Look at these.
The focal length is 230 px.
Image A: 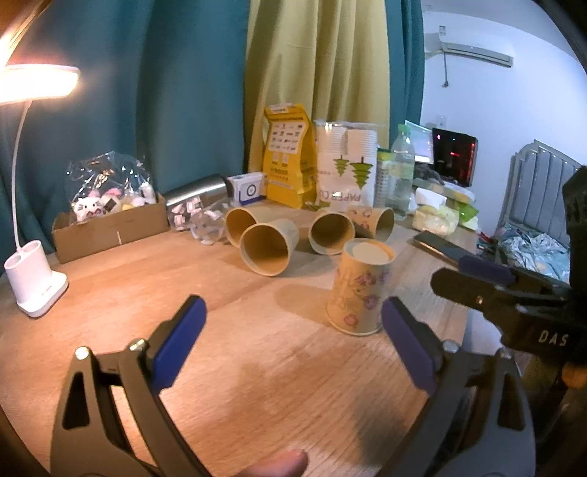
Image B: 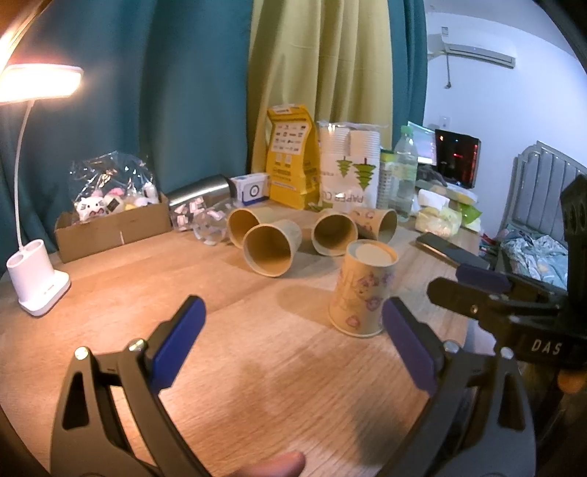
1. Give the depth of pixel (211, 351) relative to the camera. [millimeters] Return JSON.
{"value_mm": 185}
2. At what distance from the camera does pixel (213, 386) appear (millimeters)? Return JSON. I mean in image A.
{"value_mm": 151}
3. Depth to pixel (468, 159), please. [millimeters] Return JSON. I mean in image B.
{"value_mm": 1457}
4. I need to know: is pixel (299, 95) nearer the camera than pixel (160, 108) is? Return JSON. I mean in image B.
{"value": false}
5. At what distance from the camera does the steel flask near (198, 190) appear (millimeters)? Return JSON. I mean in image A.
{"value_mm": 467}
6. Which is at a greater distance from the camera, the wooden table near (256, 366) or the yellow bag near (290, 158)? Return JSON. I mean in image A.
{"value": "yellow bag"}
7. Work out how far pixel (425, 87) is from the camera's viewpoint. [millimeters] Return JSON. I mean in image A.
{"value_mm": 1660}
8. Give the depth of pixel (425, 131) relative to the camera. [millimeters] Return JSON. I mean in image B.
{"value_mm": 1424}
